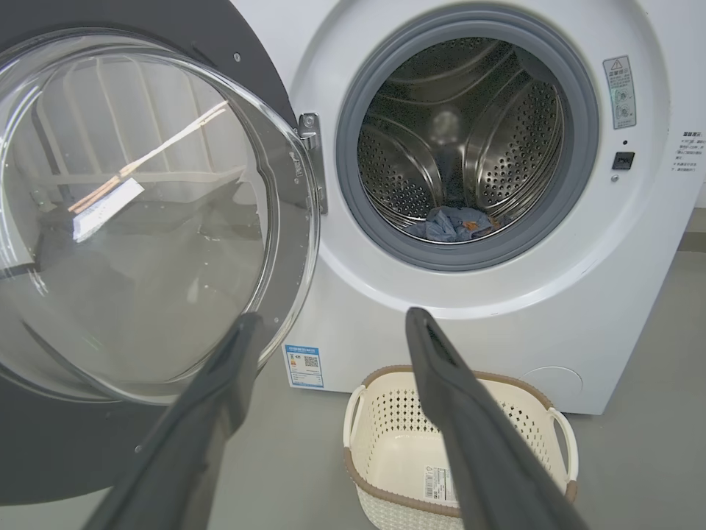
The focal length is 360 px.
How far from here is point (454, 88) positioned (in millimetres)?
679

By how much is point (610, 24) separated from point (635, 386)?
2.067ft

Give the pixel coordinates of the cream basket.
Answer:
[559,434]

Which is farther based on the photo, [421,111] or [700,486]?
[421,111]

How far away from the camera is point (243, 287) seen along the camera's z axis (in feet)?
1.260

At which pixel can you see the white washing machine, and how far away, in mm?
(537, 308), 517 mm

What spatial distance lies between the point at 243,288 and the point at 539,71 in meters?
0.417

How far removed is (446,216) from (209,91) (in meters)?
0.540

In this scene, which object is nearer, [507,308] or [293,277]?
[293,277]

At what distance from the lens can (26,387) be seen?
0.212 meters

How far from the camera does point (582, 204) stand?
45.3cm

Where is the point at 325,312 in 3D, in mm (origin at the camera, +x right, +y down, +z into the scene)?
(-46, 79, 586)

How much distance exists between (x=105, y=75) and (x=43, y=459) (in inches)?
10.17

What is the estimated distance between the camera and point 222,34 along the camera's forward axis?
0.293 m

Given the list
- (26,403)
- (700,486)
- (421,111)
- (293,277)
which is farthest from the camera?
(421,111)

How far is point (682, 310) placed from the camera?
86.8 cm

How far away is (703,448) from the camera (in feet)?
1.811

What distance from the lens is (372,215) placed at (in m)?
0.508

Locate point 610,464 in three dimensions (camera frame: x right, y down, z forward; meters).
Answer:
(0.392, 0.305, 0.543)
